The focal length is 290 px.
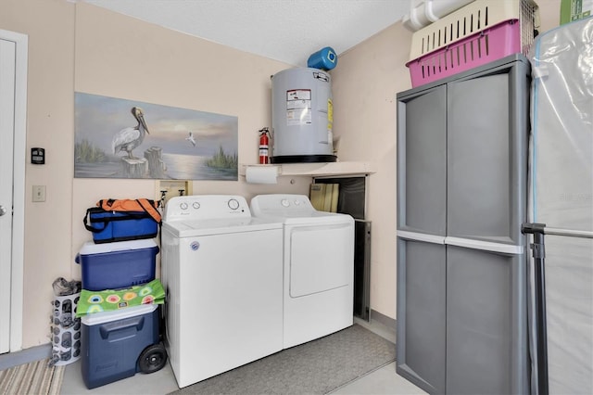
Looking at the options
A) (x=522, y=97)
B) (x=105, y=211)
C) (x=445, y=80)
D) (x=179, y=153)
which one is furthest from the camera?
(x=179, y=153)

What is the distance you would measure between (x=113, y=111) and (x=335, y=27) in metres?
1.91

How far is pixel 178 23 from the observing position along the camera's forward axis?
7.73 ft

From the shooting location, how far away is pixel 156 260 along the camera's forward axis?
226cm

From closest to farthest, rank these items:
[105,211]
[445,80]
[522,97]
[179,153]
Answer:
[522,97]
[445,80]
[105,211]
[179,153]

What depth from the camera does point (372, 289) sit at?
263cm

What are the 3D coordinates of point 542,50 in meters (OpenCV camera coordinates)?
(1.10, -0.66, 1.29)

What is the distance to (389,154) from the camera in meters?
2.48

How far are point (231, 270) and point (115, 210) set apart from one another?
975mm

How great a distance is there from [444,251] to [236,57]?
2.44 metres

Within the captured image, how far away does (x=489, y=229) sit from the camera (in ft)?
4.73

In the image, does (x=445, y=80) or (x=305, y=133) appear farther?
(x=305, y=133)

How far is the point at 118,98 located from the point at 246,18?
118cm

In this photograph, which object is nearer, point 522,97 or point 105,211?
point 522,97

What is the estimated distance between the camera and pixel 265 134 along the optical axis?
287 centimetres

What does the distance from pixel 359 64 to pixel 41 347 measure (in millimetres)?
3394

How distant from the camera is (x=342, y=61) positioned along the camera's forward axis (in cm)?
294

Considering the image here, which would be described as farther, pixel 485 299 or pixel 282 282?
pixel 282 282

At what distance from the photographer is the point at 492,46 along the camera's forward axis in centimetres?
146

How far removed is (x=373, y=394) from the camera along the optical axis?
1.71 m

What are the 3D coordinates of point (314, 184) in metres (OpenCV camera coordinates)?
(0.20, -0.15, 3.24)

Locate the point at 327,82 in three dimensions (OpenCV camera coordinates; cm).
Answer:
(28, -105, 262)

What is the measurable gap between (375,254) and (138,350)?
194cm
